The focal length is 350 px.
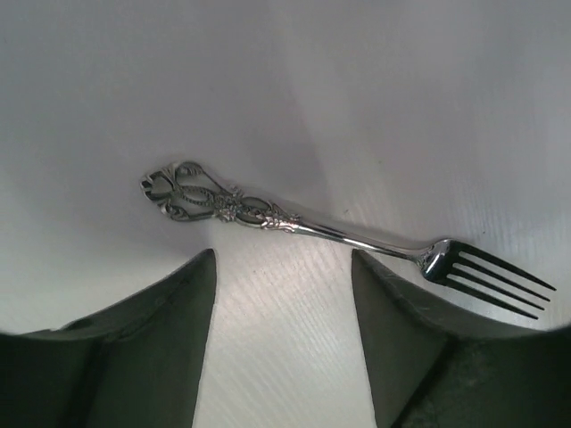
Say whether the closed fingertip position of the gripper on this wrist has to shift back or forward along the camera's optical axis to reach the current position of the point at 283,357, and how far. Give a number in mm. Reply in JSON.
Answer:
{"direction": "forward", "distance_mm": 34}

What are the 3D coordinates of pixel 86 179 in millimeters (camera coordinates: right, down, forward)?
(-75, -13, 128)

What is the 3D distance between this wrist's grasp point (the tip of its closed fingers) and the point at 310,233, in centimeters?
1.8

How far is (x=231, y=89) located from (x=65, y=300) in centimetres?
11.0

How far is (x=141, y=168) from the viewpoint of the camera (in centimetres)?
13.1

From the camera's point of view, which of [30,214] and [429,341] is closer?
[429,341]

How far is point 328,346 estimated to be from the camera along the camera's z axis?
18.9 centimetres

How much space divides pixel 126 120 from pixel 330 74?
0.256 ft

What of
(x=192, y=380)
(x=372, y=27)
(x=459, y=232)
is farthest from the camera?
(x=459, y=232)

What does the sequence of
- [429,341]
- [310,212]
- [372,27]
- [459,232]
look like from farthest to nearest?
[459,232]
[310,212]
[372,27]
[429,341]

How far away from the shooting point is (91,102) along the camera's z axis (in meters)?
0.119

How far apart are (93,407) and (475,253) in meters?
0.185

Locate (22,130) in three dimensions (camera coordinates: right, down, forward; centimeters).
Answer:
(-9.0, -2.9, 11.7)

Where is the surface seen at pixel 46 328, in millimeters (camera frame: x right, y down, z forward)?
(-102, 48, 145)

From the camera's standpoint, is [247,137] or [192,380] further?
[247,137]

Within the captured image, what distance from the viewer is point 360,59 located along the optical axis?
0.443ft

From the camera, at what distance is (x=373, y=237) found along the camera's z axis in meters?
0.168

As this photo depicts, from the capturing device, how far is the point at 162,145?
0.425ft

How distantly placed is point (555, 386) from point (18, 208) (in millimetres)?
157

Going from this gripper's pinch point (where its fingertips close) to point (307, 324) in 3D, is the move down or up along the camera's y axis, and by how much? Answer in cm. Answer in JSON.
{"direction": "down", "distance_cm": 3.8}

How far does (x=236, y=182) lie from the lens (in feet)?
0.465

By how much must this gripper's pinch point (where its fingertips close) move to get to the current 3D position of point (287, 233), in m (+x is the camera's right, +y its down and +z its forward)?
(0.002, -0.010, 0.007)

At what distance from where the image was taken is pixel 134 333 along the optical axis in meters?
0.069

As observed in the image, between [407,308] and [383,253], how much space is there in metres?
0.091

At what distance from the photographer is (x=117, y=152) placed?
0.127m
